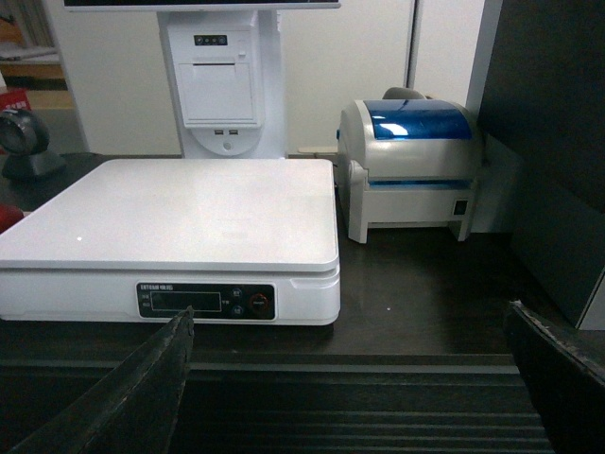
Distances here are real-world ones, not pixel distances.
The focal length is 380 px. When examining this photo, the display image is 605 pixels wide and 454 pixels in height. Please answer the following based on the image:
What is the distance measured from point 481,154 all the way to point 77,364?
0.519 meters

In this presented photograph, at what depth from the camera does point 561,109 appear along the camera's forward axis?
323mm

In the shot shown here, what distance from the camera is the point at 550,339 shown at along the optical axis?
0.084 m

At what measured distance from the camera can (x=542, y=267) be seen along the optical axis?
1.500ft

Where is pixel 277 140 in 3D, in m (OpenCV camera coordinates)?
(-0.056, -0.165, 0.661)

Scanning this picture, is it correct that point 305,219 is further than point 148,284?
Yes

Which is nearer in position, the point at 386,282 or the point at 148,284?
the point at 148,284

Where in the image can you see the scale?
(180, 203)

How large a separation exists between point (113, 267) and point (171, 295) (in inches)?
2.36

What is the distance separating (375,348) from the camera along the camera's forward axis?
37.6 centimetres

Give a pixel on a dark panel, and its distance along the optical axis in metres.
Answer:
[558,142], 0.328 metres

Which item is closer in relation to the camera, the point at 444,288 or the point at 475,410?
the point at 475,410

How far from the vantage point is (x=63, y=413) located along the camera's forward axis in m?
0.068

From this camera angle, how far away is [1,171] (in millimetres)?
796

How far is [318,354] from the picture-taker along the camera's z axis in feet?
1.214

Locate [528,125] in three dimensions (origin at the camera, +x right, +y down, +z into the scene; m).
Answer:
(0.217, -0.109, 0.374)

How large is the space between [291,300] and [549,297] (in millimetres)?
308

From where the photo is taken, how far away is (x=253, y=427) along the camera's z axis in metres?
0.418

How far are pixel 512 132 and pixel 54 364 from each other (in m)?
0.535
